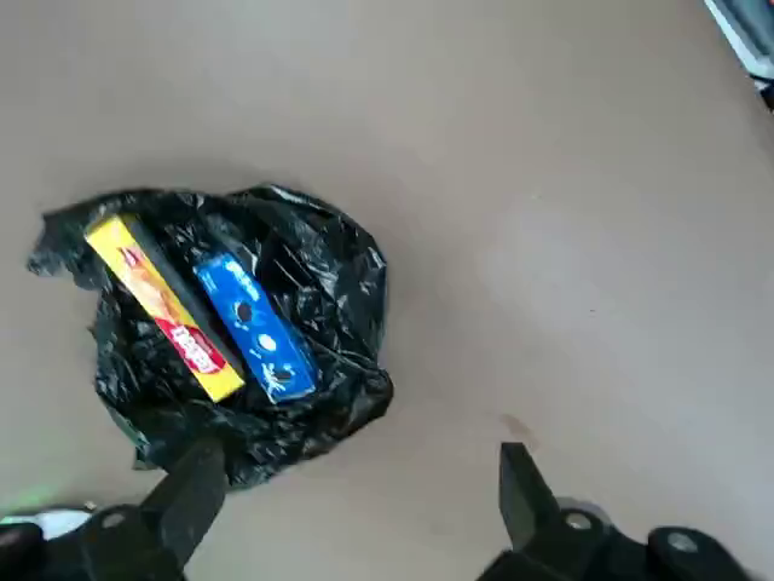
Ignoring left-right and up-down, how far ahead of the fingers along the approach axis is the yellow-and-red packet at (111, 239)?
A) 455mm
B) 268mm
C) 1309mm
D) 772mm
B

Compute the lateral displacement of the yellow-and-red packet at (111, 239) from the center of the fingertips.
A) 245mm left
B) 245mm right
A

